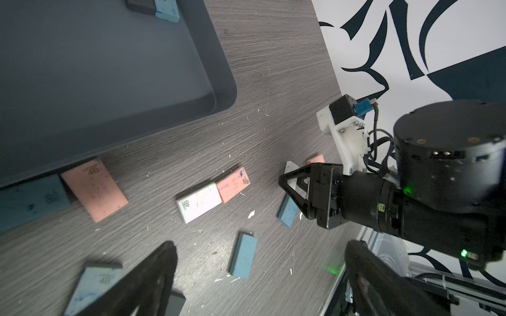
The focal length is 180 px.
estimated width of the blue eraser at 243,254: 0.03 m
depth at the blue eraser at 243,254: 0.22 m
